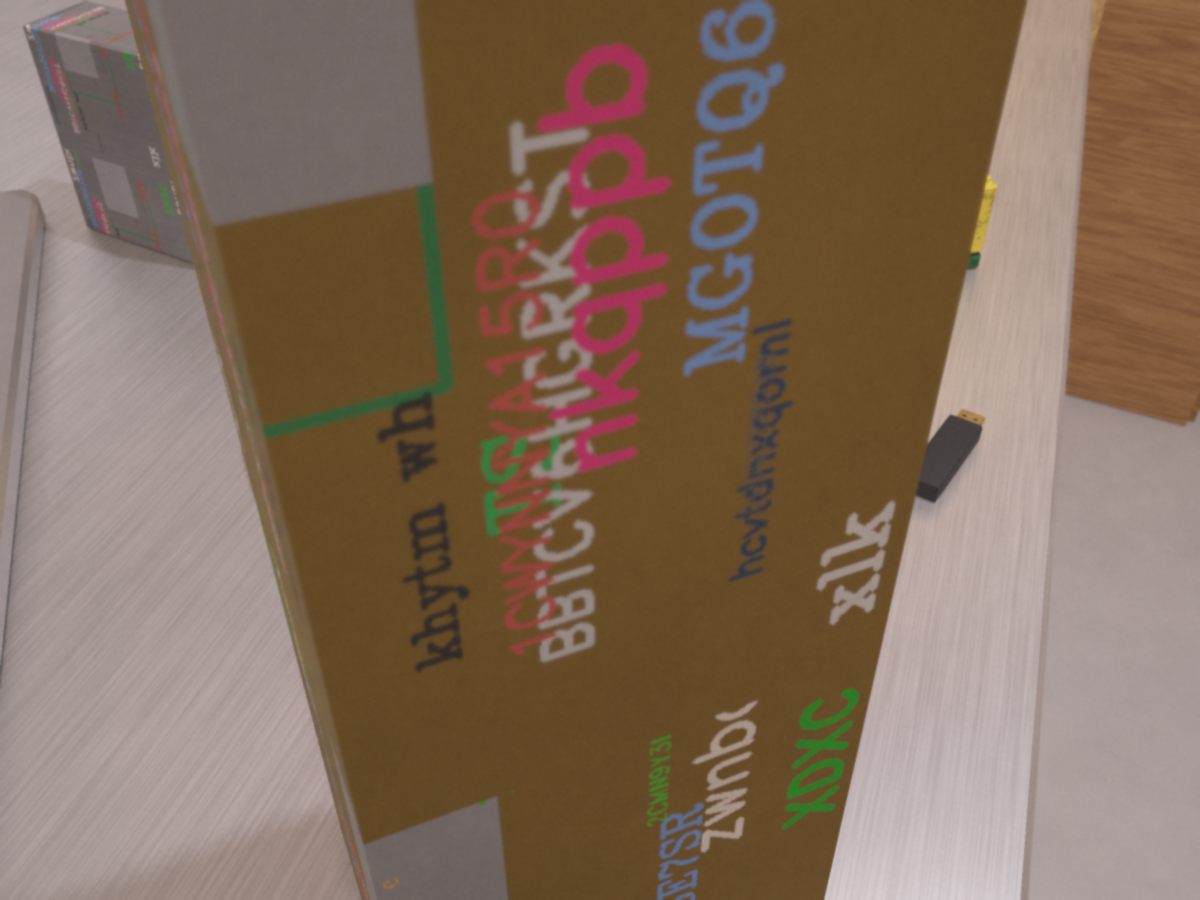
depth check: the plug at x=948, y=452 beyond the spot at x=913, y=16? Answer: yes
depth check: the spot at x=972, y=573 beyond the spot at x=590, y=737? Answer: yes
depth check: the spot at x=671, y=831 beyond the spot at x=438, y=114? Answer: yes
